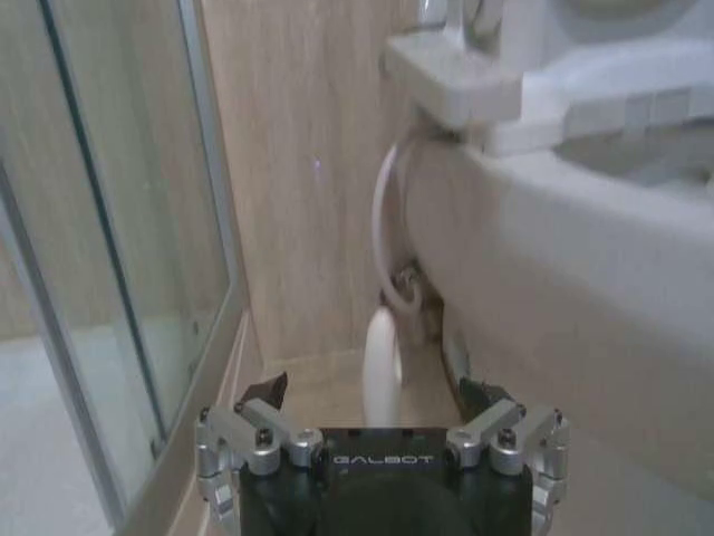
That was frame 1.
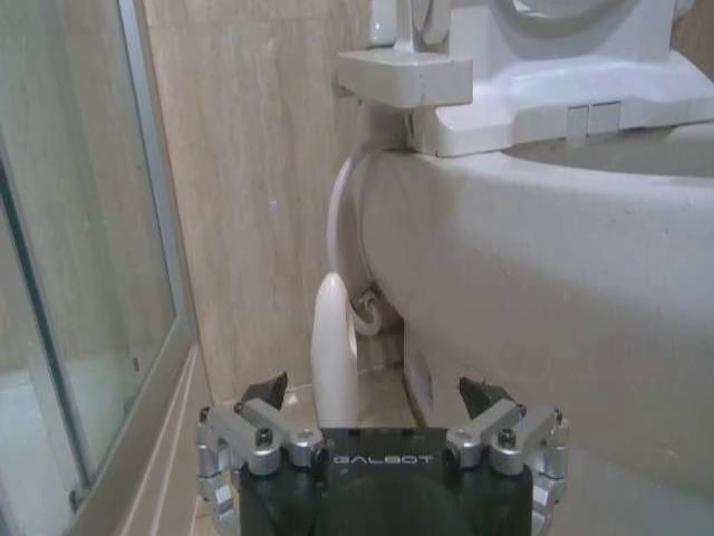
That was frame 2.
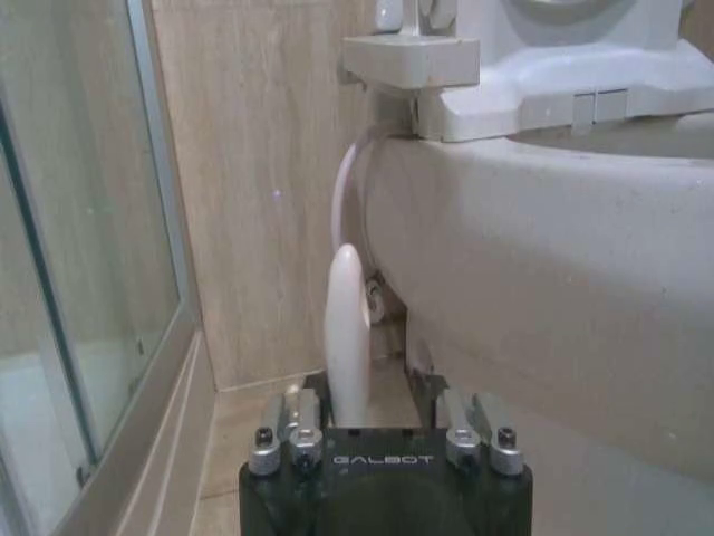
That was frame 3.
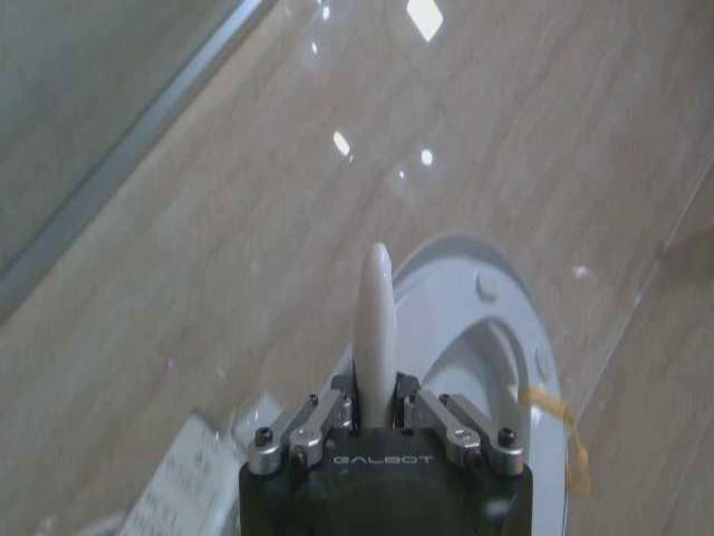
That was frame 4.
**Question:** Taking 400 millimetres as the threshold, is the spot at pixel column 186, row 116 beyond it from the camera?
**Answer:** yes

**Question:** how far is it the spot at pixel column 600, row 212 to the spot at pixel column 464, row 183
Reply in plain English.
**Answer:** distance from the spot at pixel column 600, row 212 to the spot at pixel column 464, row 183 is roughly 436 millimetres

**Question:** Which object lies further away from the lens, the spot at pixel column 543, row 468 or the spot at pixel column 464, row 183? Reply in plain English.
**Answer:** Of the spot at pixel column 543, row 468 and the spot at pixel column 464, row 183, the one farther from the camera is the spot at pixel column 464, row 183.

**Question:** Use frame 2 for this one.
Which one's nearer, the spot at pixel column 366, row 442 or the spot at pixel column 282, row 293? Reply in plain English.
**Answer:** Of the spot at pixel column 366, row 442 and the spot at pixel column 282, row 293, the camera is closer to the spot at pixel column 366, row 442.

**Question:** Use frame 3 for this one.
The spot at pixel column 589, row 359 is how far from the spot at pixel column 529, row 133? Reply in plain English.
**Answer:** A string stretched from the spot at pixel column 529, row 133 to the spot at pixel column 589, row 359 would measure 239 millimetres.

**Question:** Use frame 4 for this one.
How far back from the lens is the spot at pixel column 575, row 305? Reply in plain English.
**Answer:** The range from the camera to the spot at pixel column 575, row 305 is 956 millimetres.

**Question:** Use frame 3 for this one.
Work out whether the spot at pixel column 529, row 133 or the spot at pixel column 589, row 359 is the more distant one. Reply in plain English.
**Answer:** For the spot at pixel column 529, row 133 versus the spot at pixel column 589, row 359, the deeper object is the spot at pixel column 529, row 133.

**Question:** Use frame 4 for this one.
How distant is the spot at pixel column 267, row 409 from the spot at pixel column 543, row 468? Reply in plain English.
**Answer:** Going straight from the spot at pixel column 543, row 468 to the spot at pixel column 267, row 409 covers 423 millimetres.

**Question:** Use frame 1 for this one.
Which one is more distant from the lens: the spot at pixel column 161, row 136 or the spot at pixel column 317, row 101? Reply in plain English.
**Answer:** Of the spot at pixel column 161, row 136 and the spot at pixel column 317, row 101, the one sitting further away is the spot at pixel column 317, row 101.

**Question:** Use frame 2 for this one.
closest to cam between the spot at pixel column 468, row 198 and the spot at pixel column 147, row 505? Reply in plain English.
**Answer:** Of the spot at pixel column 468, row 198 and the spot at pixel column 147, row 505, nearest the camera position is the spot at pixel column 468, row 198.

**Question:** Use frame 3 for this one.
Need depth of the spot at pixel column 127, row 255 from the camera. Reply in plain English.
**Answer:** The distance from the camera to the spot at pixel column 127, row 255 is 598 millimetres.

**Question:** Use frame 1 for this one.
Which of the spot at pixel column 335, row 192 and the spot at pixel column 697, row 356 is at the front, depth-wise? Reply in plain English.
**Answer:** For the spot at pixel column 335, row 192 versus the spot at pixel column 697, row 356, closer to the camera is the spot at pixel column 697, row 356.

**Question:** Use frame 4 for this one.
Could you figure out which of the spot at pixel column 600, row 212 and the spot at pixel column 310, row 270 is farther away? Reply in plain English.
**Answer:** Between the spot at pixel column 600, row 212 and the spot at pixel column 310, row 270, the one lying at greater depth is the spot at pixel column 600, row 212.

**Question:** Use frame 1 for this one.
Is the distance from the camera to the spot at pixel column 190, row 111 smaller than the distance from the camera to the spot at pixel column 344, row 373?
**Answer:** yes

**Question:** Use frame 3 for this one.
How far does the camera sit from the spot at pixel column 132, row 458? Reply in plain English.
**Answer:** The spot at pixel column 132, row 458 has a depth from the camera of 495 millimetres.

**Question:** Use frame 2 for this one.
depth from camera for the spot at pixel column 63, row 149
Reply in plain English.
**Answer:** The spot at pixel column 63, row 149 is at a depth of 462 millimetres.

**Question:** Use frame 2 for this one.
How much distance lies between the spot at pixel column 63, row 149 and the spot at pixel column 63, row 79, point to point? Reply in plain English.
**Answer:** The vector from the spot at pixel column 63, row 149 to the spot at pixel column 63, row 79 has a length of 83 millimetres.

